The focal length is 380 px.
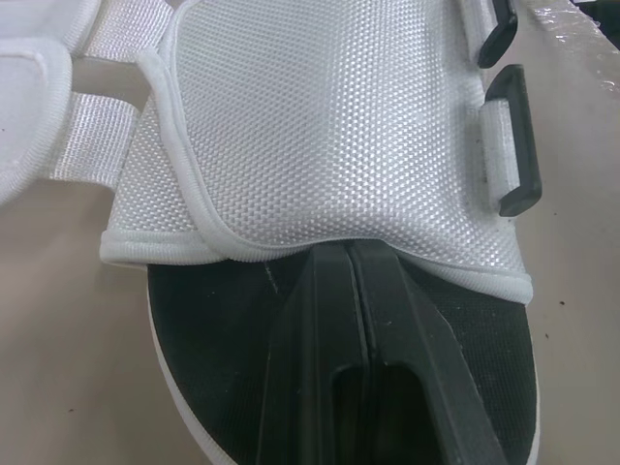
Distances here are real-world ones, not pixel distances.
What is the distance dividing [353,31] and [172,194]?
0.217 ft

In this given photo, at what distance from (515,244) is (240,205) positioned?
6.8 cm

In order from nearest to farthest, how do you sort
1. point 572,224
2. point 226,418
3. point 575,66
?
point 226,418 < point 572,224 < point 575,66

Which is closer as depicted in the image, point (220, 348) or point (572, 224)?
point (220, 348)

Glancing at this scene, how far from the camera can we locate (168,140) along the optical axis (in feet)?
0.334

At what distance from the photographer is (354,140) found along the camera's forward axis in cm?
9.1

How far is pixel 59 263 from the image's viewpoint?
0.350 feet

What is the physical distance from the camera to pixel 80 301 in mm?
100

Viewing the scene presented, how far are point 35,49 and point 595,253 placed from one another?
0.173 meters

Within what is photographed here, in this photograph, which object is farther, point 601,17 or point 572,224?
point 601,17

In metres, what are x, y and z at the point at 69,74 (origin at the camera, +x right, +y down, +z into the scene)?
(-0.069, -0.045, 0.107)

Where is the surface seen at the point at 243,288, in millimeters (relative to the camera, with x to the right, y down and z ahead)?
(-16, 13, 90)

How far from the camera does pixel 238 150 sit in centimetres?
9.6

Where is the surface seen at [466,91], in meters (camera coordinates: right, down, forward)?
(0.044, -0.040, 0.107)

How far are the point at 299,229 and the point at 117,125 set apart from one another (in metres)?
0.066

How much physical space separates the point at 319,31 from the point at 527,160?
0.065 meters

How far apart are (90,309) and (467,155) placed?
106mm

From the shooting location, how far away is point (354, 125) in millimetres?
93

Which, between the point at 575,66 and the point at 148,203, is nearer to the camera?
the point at 148,203

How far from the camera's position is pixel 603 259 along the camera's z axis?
11.1cm

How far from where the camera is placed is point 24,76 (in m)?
0.104

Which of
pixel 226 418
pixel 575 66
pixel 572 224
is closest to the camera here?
pixel 226 418

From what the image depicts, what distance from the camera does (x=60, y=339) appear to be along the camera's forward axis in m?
0.095
